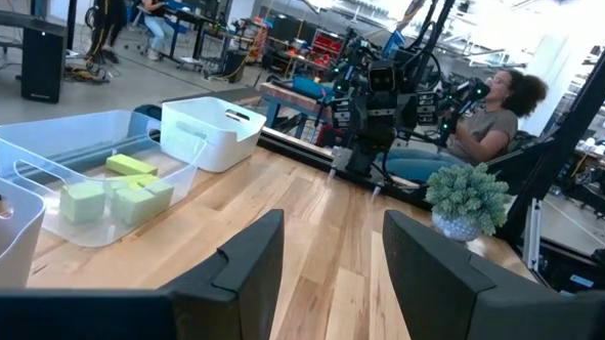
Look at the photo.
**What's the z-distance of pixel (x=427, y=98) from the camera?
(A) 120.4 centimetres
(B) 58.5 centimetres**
B

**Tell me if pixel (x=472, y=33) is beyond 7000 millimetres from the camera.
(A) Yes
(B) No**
B

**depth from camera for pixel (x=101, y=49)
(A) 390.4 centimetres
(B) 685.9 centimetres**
A

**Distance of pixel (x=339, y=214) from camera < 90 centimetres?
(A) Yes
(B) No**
A

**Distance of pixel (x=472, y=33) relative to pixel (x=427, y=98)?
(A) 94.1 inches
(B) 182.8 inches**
B

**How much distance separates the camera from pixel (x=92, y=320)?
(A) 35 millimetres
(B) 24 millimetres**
A

